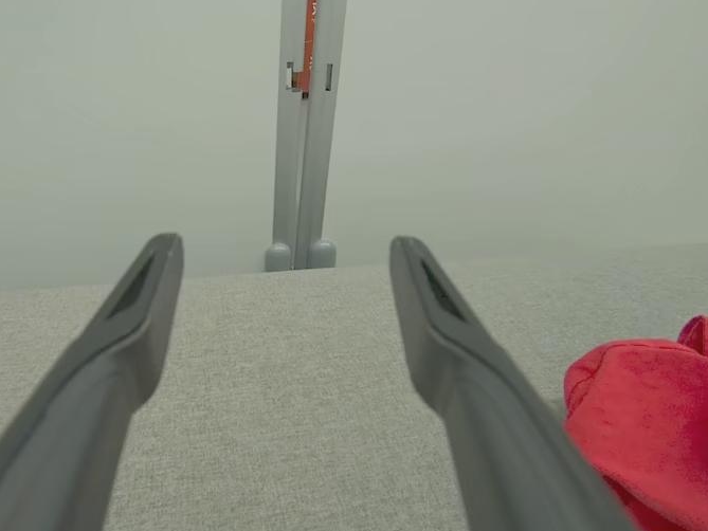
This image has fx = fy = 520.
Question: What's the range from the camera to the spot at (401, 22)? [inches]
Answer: ~25.9 inches

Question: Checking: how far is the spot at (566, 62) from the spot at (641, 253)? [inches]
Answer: ~12.9 inches

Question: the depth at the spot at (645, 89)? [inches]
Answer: ~32.9 inches

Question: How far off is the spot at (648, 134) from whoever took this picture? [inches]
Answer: ~34.8 inches

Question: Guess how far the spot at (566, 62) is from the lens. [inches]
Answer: ~30.2 inches

